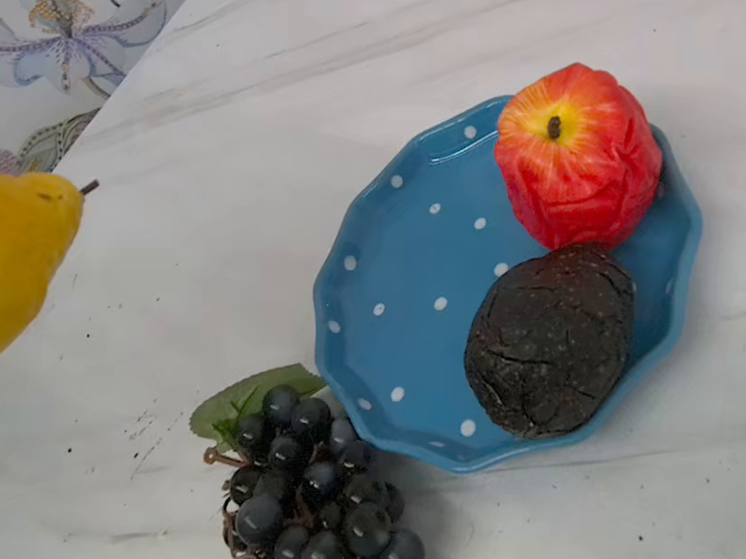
The apple at pixel (575, 152) has a width of 61 millimeters.
Along the camera's viewing axis, the blue polka-dot fruit bowl at pixel (430, 234) is 341 millimeters out.
